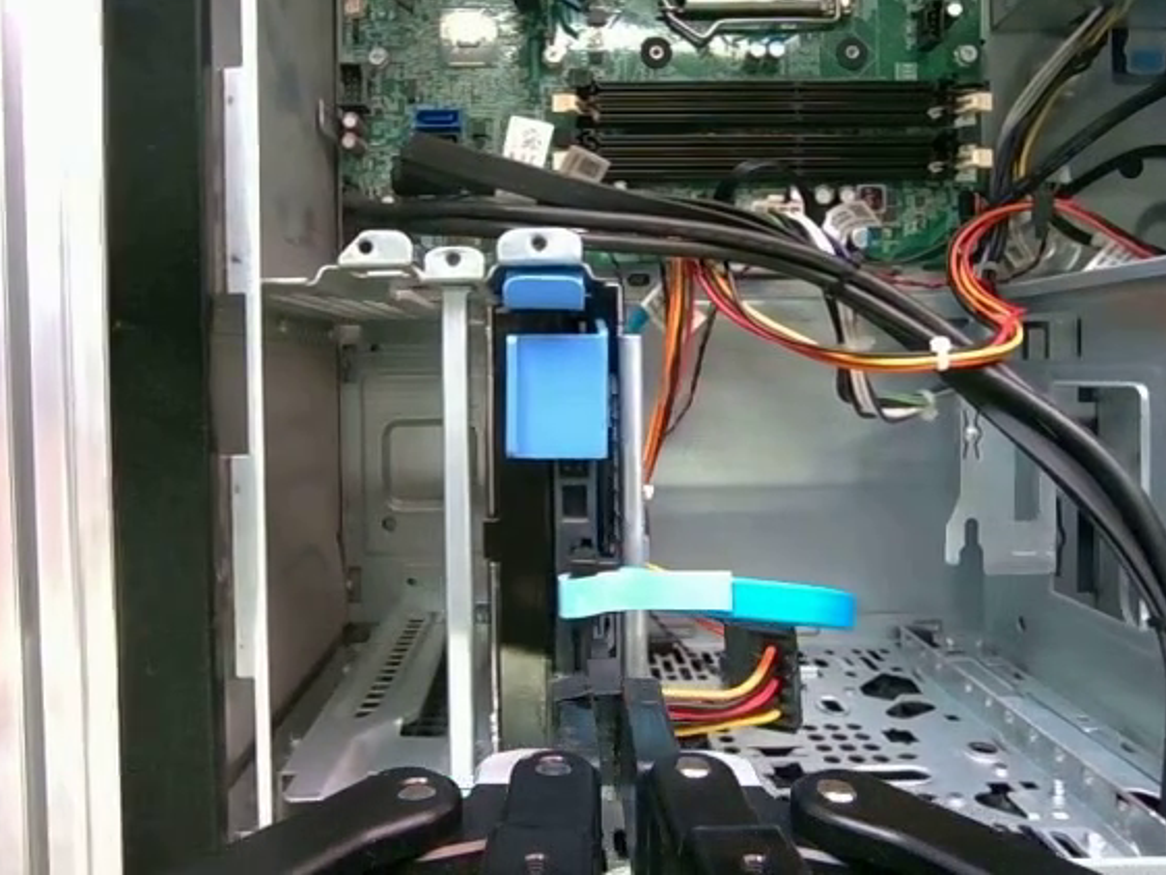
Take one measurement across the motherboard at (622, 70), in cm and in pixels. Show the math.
Actual size ≈ 24.3 cm
Edges: (341, 70), (982, 70)
Apparent size = 982 − 341 = 641 px
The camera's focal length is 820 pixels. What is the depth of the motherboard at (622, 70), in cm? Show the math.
Depth = focal length × actual size / apparent size = 820 × 24.3 / 641 = 31.1 cm
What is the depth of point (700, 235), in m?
0.24
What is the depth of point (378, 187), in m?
0.31
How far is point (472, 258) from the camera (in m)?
0.17
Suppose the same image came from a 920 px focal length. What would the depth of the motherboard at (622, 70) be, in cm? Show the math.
Depth = focal length × actual size / apparent size = 920 × 24.3 / 641 = 34.9 cm
